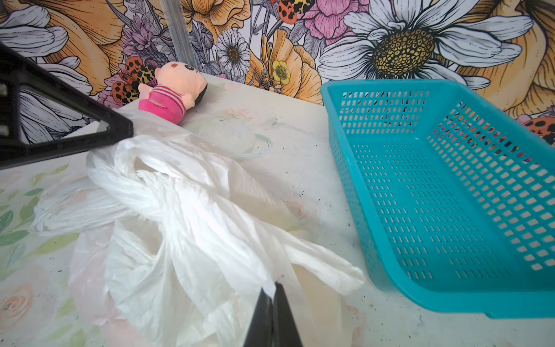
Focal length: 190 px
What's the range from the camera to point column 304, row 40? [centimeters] The depth is 46.9 cm.
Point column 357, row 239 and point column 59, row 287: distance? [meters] roughly 0.391 m
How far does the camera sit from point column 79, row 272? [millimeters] The depth is 241 mm.
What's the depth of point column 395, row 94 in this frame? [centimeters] 37.2 cm.
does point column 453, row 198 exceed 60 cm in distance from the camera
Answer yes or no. No
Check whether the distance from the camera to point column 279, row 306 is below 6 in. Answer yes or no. Yes
